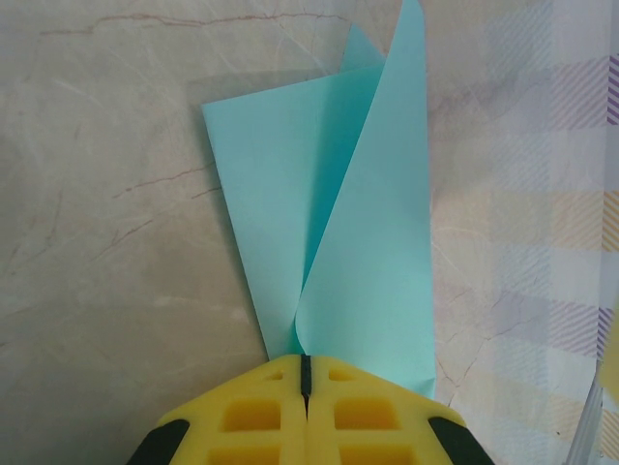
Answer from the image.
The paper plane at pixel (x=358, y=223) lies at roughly 10.5 centimeters from the camera.
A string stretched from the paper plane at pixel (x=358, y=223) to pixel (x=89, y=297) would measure 6.8 centimeters.
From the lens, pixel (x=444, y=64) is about 14.5 centimeters away.
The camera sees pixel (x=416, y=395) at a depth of 6.8 centimeters.
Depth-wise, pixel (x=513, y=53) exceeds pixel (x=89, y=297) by 13.8 centimeters.
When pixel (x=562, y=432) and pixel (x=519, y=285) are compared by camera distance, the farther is pixel (x=562, y=432).
